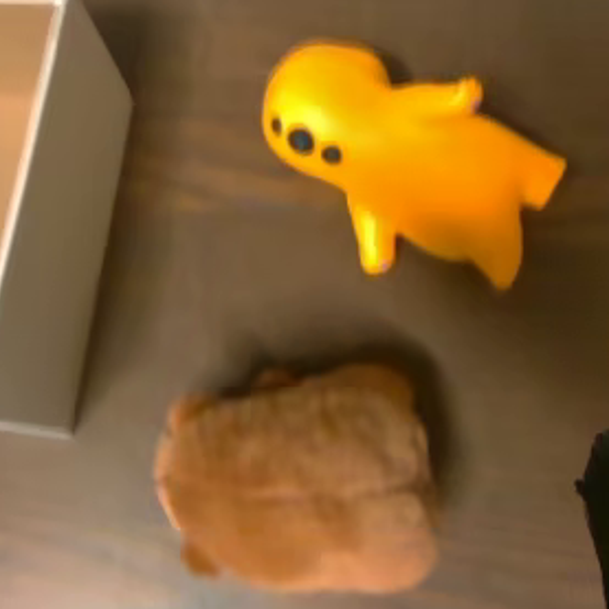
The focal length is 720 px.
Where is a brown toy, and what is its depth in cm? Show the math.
Location: (291, 469)
Edges: (158, 496), (430, 474)
Apparent size = √((430 - 158)² + (496 - 474)²) = 273 px
Actual size ≈ 9.9 cm
Depth = focal length × actual size / apparent size = 720 × 9.9 / 273 = 26.1 cm
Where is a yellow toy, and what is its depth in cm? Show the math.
Location: (438, 174)
Edges: (264, 132), (535, 208)
Apparent size = √((535 - 264)² + (208 - 132)²) = 281 px
Actual size ≈ 12.3 cm
Depth = focal length × actual size / apparent size = 720 × 12.3 / 281 = 31.5 cm
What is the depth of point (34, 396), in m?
0.295
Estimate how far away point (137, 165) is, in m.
0.384
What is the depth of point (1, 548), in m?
0.326
